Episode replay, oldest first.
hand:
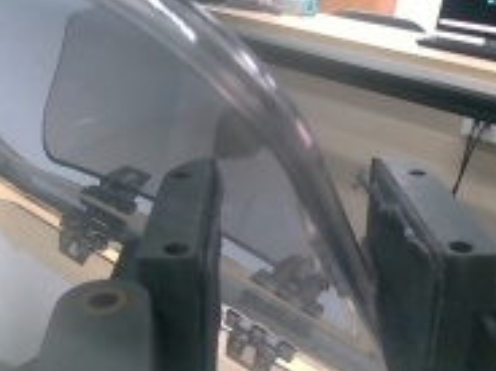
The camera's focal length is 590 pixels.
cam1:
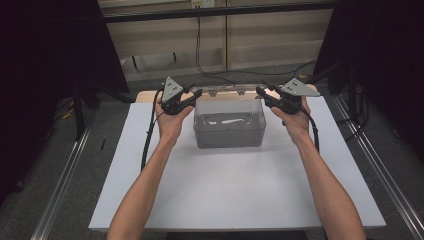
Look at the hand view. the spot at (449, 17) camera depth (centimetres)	160
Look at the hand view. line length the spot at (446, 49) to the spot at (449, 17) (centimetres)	21
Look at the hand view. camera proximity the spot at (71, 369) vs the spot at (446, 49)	spot at (71, 369)
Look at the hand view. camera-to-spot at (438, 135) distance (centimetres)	132
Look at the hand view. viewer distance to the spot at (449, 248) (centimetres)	7
